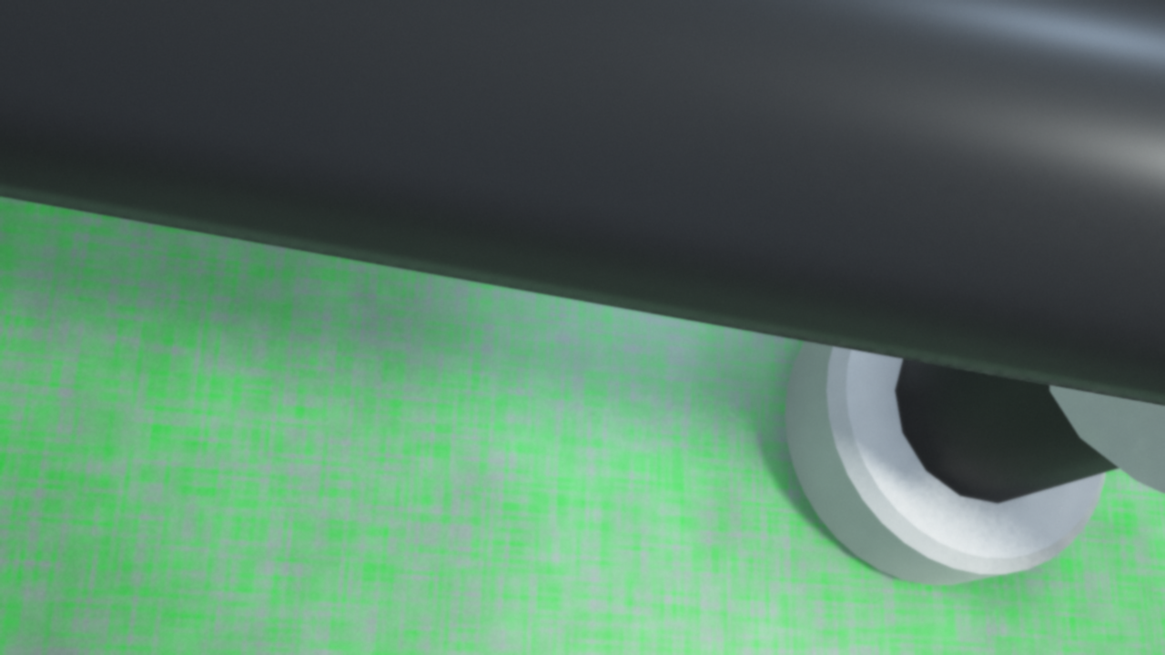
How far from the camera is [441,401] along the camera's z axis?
0.351 metres

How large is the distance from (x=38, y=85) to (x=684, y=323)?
27.3 cm

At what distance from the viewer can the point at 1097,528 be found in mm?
403

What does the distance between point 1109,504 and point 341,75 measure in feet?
1.165

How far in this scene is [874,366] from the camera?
355 millimetres

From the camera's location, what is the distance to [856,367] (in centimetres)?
35.4

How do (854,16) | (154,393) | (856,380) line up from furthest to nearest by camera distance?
1. (856,380)
2. (154,393)
3. (854,16)

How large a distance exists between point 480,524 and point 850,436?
0.347 feet

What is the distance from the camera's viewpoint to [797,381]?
1.226 ft

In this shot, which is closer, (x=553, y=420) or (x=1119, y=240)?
(x=1119, y=240)

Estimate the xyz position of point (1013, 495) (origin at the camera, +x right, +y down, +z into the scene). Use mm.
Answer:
(119, 46, 343)

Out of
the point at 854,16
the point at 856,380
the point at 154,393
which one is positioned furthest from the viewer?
the point at 856,380

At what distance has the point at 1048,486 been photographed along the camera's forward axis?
13.01 inches

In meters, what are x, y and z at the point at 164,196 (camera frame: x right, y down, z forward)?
(-0.045, -0.014, 0.134)

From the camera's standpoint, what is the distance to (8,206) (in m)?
0.333

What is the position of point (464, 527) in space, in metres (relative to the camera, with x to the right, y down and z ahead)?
(-0.032, 0.055, 0.342)

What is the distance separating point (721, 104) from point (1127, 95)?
0.043 metres

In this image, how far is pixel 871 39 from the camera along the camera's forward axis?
5.01 inches

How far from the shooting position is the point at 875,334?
146 millimetres

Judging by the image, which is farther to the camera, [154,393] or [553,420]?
[553,420]

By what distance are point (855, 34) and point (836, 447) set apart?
0.234m

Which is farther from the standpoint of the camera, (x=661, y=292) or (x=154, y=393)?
(x=154, y=393)

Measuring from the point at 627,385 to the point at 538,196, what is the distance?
0.242 meters
